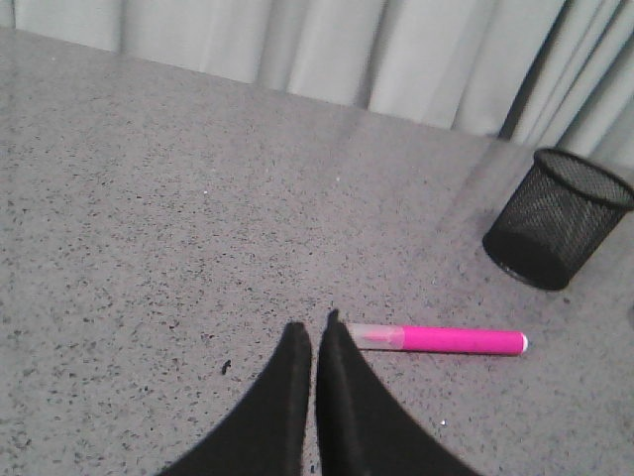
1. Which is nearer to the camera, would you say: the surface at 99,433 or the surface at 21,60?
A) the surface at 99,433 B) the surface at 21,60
A)
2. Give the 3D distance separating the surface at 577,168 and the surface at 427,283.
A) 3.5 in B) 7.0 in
B)
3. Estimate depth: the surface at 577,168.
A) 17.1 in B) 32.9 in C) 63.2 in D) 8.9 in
A)
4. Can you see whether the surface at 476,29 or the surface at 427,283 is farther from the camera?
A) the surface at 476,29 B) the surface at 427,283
A)
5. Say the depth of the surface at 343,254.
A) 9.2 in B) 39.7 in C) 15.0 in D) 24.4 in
C)
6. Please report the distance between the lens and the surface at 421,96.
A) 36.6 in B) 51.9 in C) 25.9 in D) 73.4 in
C)
